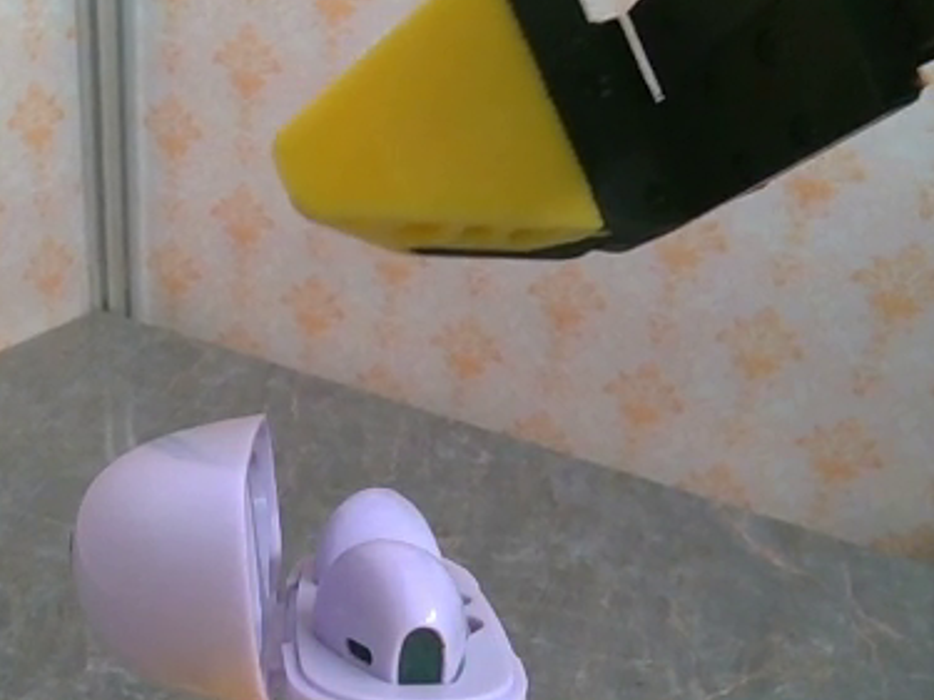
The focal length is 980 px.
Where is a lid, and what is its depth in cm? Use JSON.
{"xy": [178, 526], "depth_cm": 7.3}
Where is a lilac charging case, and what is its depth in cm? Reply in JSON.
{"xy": [387, 663], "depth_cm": 7.5}
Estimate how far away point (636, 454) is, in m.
0.751
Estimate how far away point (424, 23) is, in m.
0.182
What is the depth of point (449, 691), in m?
0.073
